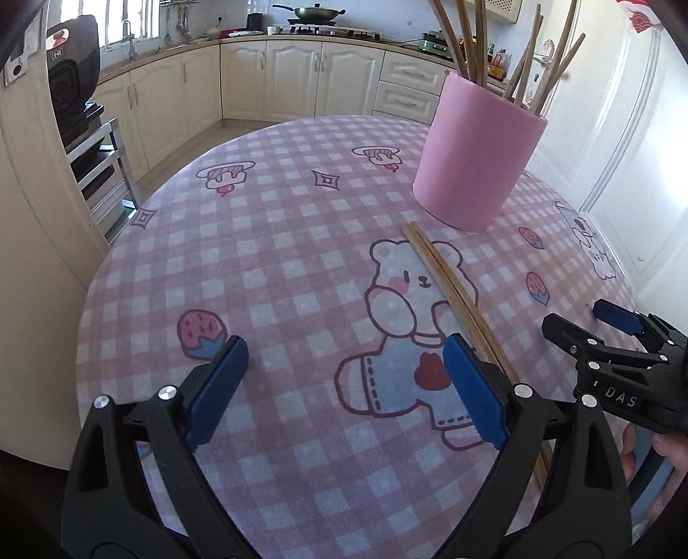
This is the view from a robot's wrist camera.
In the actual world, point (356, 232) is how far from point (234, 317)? 9.6 cm
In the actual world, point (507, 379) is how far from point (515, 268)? 13.6 cm
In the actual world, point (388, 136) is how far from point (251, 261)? 23.5 cm
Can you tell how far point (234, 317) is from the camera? 12.6 cm
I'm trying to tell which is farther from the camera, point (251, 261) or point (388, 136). point (388, 136)
